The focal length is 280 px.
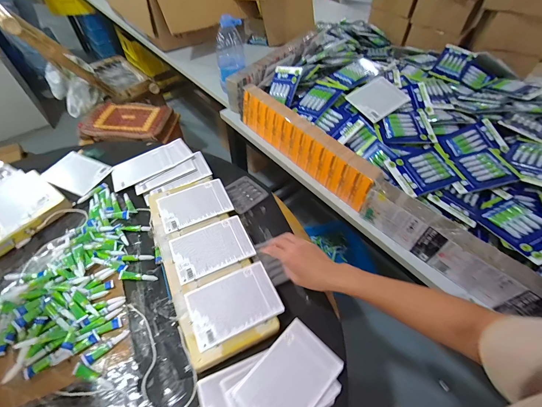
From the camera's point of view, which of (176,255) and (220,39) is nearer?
(176,255)

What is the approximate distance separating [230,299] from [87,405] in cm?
28.6

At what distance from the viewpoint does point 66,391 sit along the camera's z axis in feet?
1.552

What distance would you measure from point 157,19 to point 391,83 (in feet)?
3.205

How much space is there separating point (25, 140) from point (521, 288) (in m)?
2.806

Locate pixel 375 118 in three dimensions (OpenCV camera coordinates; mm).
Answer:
(288, -235, 761)

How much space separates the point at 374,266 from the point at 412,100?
89.8cm

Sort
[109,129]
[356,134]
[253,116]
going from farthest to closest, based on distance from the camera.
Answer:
[109,129], [253,116], [356,134]

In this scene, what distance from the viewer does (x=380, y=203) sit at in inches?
24.90

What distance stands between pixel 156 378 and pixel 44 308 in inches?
10.28

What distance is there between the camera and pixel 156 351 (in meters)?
0.518

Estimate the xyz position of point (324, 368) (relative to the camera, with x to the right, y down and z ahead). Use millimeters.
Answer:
(95, 293, 490)

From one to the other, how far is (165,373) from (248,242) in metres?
0.288

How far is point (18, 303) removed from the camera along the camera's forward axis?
53.5 cm

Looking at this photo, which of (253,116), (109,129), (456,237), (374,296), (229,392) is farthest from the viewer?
(109,129)

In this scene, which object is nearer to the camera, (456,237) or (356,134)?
(456,237)

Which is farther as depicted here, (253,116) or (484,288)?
(253,116)

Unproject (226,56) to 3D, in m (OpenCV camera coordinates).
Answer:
(-0.162, -0.535, 1.003)

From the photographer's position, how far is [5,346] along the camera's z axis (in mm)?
511

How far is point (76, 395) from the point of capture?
18.55 inches

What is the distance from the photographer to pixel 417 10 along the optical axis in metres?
1.182

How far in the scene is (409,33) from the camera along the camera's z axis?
1.263 m

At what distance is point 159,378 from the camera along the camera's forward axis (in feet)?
1.619
